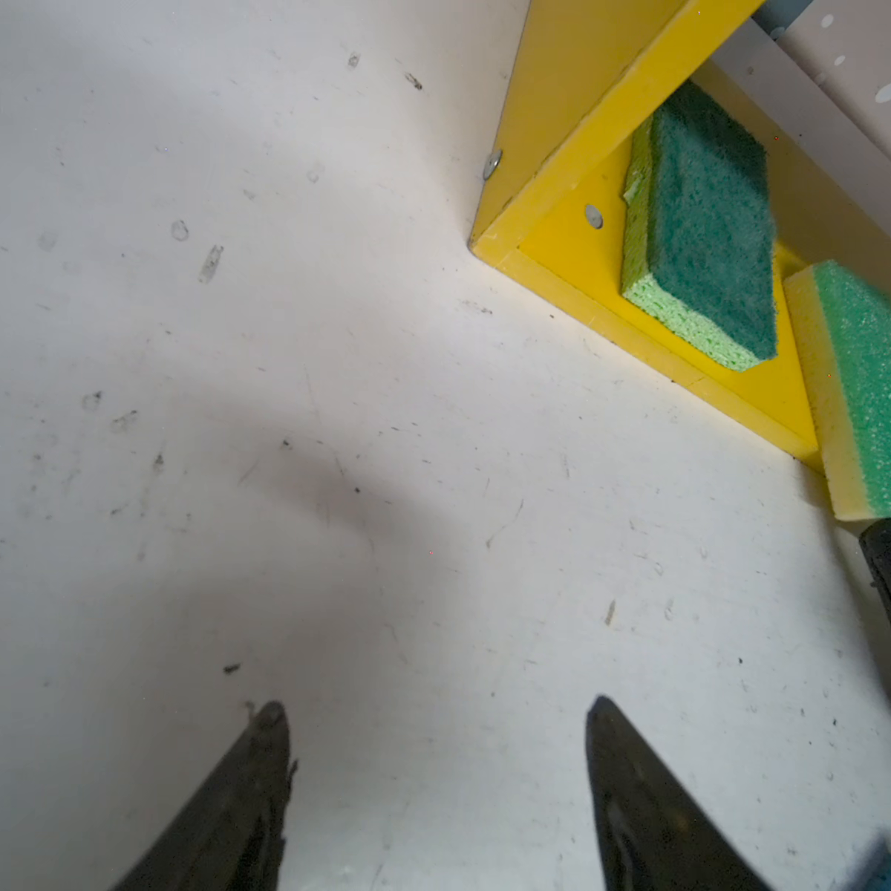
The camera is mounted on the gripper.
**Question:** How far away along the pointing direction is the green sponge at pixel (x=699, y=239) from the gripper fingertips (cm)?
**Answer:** 14.1 centimeters in the pointing direction.

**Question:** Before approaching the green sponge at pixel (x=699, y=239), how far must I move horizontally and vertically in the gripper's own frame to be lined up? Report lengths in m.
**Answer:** You'd move 0.101 meters to the right and 0.064 meters up.

